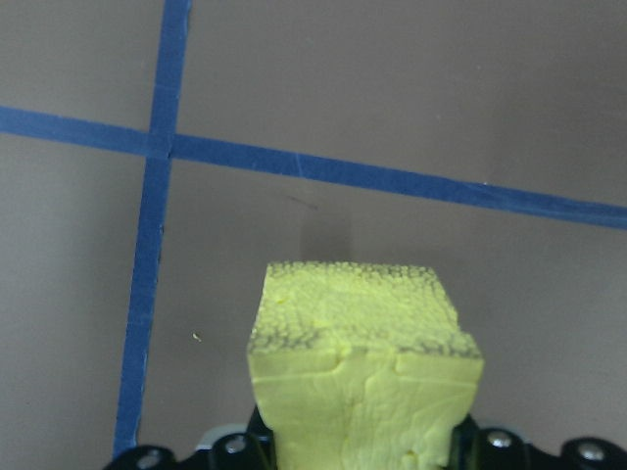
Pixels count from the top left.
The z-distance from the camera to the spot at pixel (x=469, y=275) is 0.198 m.
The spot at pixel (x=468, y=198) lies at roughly 0.193 m from the camera.
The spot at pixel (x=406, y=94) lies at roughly 0.186 m from the camera.
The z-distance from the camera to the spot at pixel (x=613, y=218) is 0.199 m.
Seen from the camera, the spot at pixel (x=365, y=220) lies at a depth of 0.192 m.
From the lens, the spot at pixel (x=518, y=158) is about 0.192 m away.
